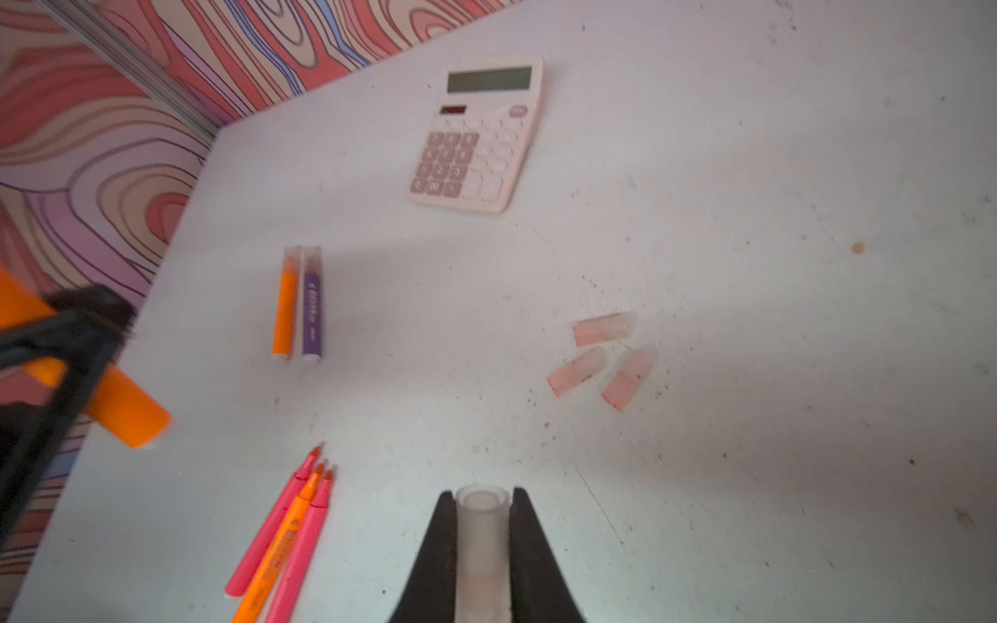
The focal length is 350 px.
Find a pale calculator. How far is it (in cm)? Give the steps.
Position in the image: (483, 126)
Edges: (454, 208), (506, 56)
Apparent size = √((506 - 454)² + (208 - 56)²) = 161 px
Real size ≈ 14.9 cm
Depth = focal length · real size / apparent size = 350 · 14.9 / 161 = 32.4 cm
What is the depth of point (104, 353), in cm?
12.0
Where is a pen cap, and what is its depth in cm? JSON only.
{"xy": [475, 574], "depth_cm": 8.2}
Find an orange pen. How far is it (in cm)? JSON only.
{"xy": [292, 254], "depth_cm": 41.6}
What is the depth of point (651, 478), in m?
0.21
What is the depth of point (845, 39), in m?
0.26
